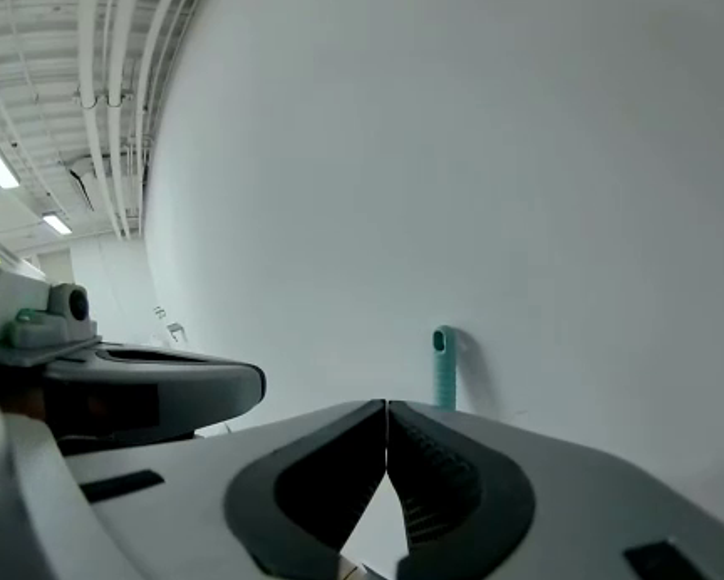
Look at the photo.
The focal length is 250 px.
Operator: Which one is less deep in the scene, the spot at pixel (347, 190) or the spot at pixel (510, 66)?
Robot: The spot at pixel (510, 66)
Operator: Please give distance of the spot at pixel (327, 295) from the spot at pixel (347, 190). Use inches.
Robot: ~5.9 in
Operator: Pick the farther one: the spot at pixel (579, 146) or the spot at pixel (327, 295).
Robot: The spot at pixel (327, 295)
Operator: Okay, the spot at pixel (186, 317) versus the spot at pixel (538, 49): which one's closer to the camera?
Robot: The spot at pixel (538, 49)
